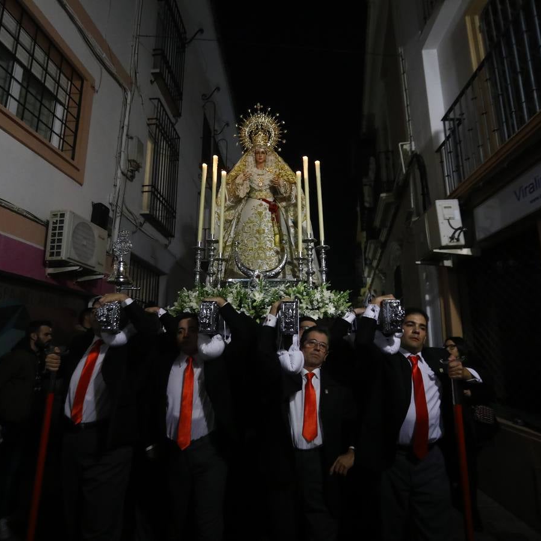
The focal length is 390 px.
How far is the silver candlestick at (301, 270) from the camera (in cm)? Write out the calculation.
Edge pixels: (300, 256), (300, 280)
Physical size ≈ 25.2 cm
Apparent size = 280 - 256 = 24 px
Depth = focal length * physical size / apparent size = 390 * 25.2 / 24 = 409.5 cm
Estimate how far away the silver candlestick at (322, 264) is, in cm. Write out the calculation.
Edge pixels: (325, 245), (322, 283)
Physical size ≈ 37.5 cm
Apparent size = sqrt((325 - 322)^2 + (283 - 245)^2) = 38 px
Depth = focal length * physical size / apparent size = 390 * 37.5 / 38 = 384.9 cm
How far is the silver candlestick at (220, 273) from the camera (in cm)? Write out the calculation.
Edge pixels: (220, 257), (220, 286)
Physical size ≈ 30.8 cm
Apparent size = 286 - 257 = 29 px
Depth = focal length * physical size / apparent size = 390 * 30.8 / 29 = 414.2 cm
